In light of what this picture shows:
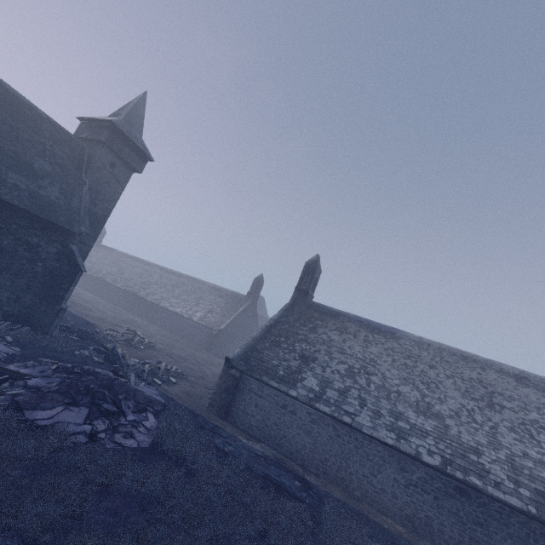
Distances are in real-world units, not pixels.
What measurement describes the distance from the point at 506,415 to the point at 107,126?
102 feet

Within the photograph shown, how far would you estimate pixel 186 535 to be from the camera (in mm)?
6699

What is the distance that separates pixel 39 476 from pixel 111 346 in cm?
1340

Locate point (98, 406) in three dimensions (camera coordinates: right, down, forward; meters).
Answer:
(-7.00, 5.39, 10.95)

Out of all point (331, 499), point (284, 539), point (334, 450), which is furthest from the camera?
point (334, 450)

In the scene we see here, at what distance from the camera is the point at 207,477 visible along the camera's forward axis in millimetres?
9422

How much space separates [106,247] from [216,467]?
6060 cm

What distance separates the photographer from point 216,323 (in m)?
37.4

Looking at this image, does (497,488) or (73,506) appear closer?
(73,506)

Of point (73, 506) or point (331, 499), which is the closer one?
point (73, 506)

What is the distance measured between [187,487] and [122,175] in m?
22.1

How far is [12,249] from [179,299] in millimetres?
27281

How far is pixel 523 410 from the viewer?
14.7 metres

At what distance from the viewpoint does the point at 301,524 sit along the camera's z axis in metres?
8.76

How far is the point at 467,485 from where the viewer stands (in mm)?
11422

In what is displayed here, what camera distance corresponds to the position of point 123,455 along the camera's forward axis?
9.35 metres

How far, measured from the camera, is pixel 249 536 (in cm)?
785

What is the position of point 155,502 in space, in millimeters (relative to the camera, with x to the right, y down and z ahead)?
(-3265, 6422, 7598)

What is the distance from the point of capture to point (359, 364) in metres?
17.0

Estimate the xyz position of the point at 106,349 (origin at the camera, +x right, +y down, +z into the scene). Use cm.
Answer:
(-1124, 523, 1850)

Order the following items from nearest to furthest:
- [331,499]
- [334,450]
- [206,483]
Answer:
[206,483], [331,499], [334,450]

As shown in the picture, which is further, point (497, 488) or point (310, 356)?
point (310, 356)

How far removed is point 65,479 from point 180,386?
11897 mm
